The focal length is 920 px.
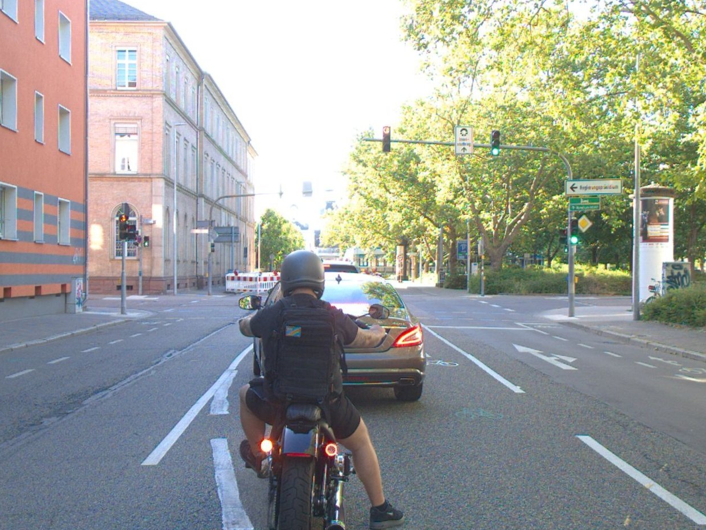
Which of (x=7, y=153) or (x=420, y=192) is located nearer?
(x=7, y=153)

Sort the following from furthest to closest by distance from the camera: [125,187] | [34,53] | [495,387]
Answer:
[125,187], [34,53], [495,387]

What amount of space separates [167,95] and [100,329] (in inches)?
1064

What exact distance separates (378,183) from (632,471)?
229ft

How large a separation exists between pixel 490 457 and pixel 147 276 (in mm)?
42348

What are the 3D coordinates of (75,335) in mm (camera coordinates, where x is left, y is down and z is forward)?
(6496, 1580, 21509)

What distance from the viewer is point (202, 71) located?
5902 cm

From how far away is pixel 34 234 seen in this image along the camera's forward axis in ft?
84.8

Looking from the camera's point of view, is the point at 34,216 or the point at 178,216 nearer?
the point at 34,216

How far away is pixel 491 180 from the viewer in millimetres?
52290

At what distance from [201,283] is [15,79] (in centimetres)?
3670

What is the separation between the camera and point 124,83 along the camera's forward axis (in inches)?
2257

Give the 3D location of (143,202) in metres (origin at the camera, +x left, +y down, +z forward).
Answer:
(11.00, -3.11, 48.12)

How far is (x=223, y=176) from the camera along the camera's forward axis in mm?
72968

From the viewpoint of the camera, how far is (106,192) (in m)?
48.1

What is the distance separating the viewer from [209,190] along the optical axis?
63.9m

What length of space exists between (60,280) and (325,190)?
2510 centimetres

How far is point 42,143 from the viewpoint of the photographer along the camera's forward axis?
87.1 ft

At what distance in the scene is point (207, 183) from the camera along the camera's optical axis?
207 ft

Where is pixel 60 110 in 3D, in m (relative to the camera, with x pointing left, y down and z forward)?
(9.02, -4.54, 28.25)

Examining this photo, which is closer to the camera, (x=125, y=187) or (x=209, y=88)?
(x=125, y=187)

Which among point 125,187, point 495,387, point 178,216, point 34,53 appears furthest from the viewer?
point 178,216

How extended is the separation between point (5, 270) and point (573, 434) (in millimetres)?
18496
